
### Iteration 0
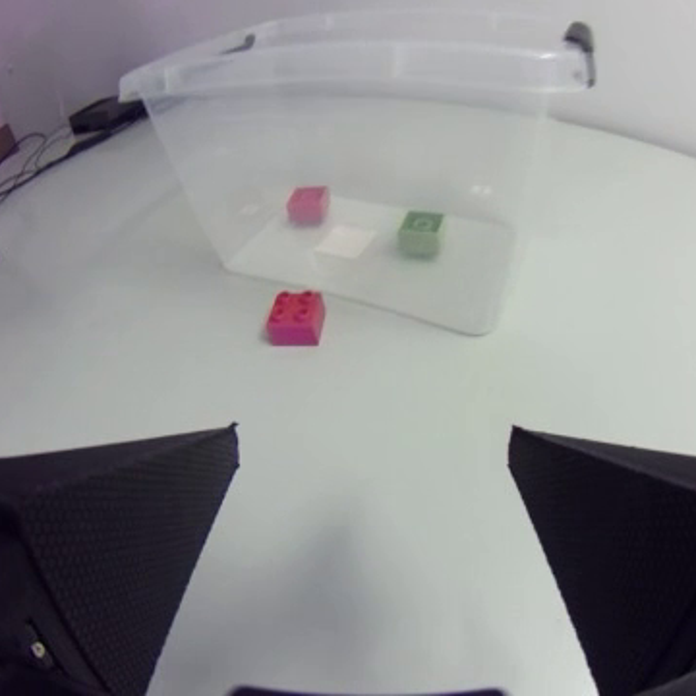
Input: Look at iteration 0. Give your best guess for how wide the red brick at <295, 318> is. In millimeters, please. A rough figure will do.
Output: 37 mm.

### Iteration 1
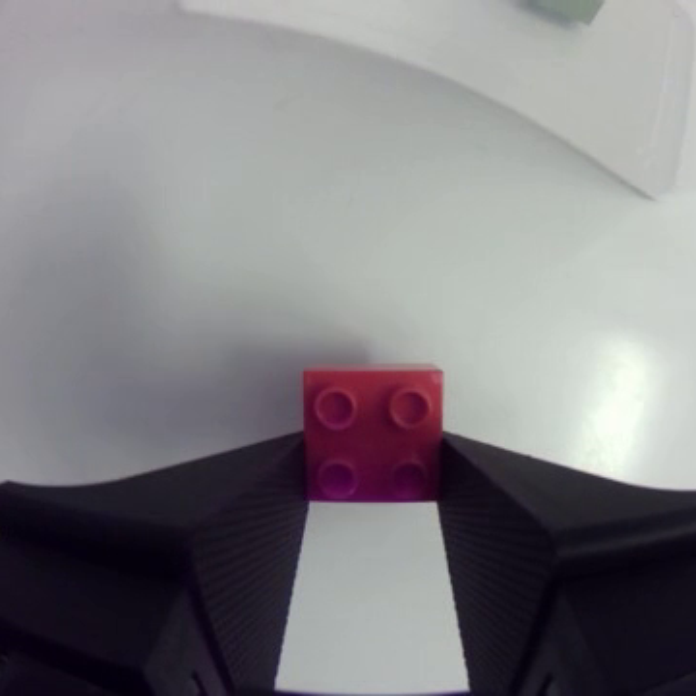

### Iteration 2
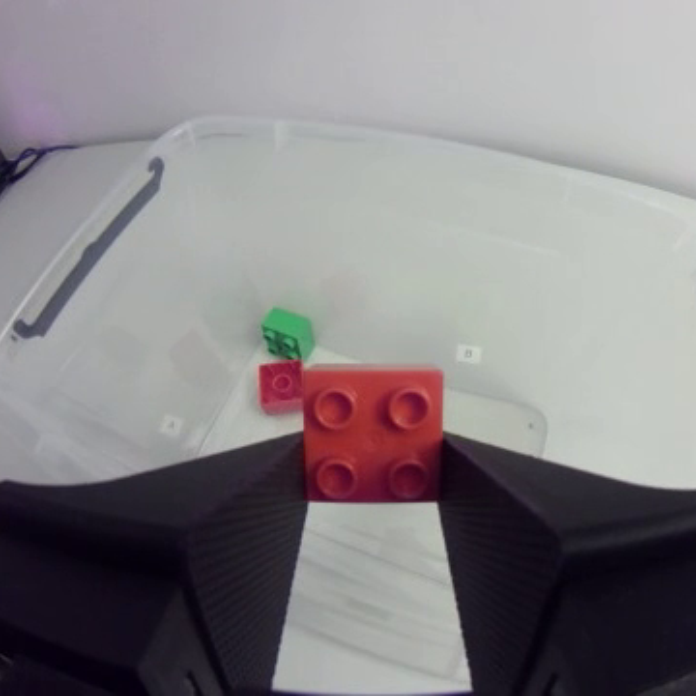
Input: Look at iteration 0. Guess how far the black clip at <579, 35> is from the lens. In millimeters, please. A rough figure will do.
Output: 167 mm.
